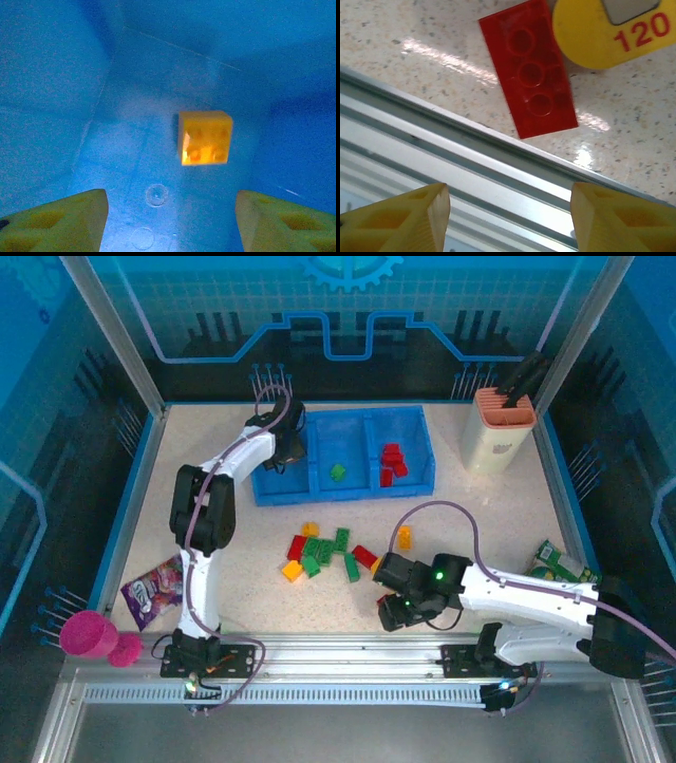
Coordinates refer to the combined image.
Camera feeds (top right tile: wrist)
What's the sideways correction so the jaws line up with the aluminium rail at x=431, y=140?
[A] 5.4 centimetres left
[B] 5.4 centimetres right
Answer: A
How far is it, along the gripper's heading, from the fingertips to the long red brick at x=529, y=75?
[A] 4.6 centimetres
[B] 3.0 centimetres
Answer: A
In the gripper frame, what is the left/right and up/down move toward the long red brick at x=529, y=75?
[A] 1.0 centimetres right, 3.3 centimetres up
[B] 1.0 centimetres right, 3.3 centimetres down
Answer: A
would 4 centimetres of forward travel leave the gripper short of the aluminium rail at x=431, y=140
[A] Yes
[B] No
Answer: A
